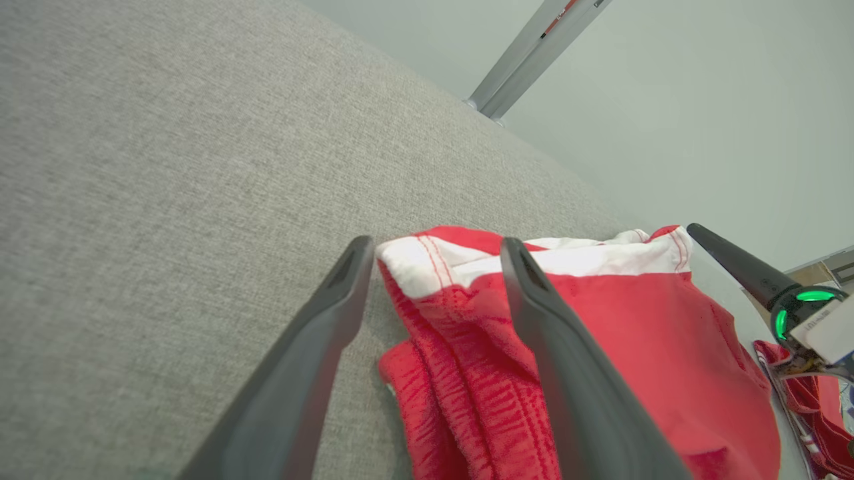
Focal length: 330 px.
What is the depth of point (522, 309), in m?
0.082
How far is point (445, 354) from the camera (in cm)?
11.6
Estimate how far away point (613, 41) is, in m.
0.496
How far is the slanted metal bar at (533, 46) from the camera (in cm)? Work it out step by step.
Actual span ≈ 7.7 cm
Edges: (518, 32), (552, 63)
Span in the image = √((552 - 518)² + (63 - 32)²) = 46 px
Depth = focal length × actual span / span in the image = 330 × 7.7 / 46 = 55.2 cm
